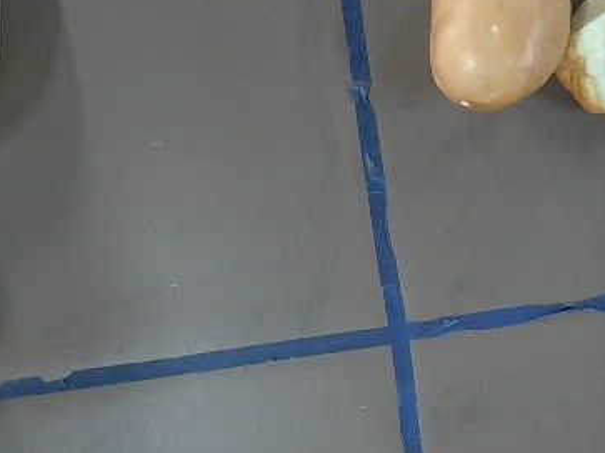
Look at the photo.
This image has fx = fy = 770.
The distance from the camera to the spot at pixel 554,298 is 16in.
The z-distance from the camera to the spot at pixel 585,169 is 16in.
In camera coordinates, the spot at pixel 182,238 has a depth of 16in.
